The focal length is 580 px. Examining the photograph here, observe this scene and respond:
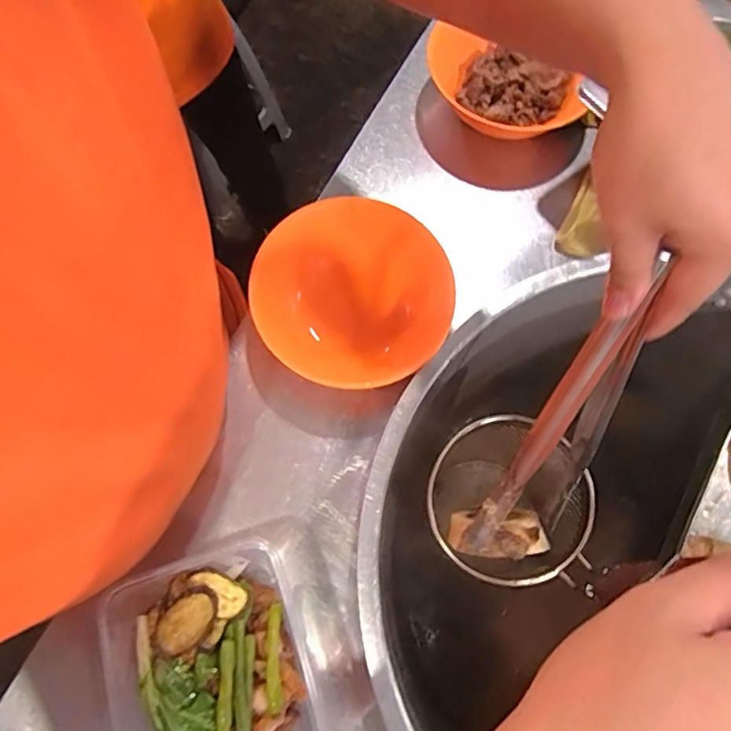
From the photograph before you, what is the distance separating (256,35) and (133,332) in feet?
7.072

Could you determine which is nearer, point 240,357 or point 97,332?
point 97,332

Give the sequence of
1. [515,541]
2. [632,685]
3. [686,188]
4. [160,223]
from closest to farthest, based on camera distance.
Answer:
1. [632,685]
2. [686,188]
3. [160,223]
4. [515,541]

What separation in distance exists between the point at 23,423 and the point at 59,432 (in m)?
0.021

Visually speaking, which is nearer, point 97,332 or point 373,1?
point 97,332

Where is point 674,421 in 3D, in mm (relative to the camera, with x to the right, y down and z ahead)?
(347, 63, 654)

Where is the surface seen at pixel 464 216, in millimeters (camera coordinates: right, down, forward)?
(93, -140, 545)

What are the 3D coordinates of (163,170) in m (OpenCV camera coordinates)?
(-0.108, -0.104, 0.312)

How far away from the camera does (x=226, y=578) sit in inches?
15.61

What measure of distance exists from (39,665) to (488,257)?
48.6cm

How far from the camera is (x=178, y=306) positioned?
330mm

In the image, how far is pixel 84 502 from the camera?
0.966 ft

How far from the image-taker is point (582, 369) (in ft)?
1.063

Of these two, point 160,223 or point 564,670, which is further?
point 160,223

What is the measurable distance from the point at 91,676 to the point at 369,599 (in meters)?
0.213

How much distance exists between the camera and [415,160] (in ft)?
1.815

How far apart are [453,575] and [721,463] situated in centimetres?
31.1

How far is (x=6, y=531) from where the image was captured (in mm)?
254

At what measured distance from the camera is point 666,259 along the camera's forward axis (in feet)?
0.973

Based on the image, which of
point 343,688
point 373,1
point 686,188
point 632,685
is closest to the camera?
point 632,685

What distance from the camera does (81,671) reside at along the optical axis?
0.419m

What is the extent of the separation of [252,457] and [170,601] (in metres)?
0.123

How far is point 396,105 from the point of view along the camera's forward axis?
22.29 inches
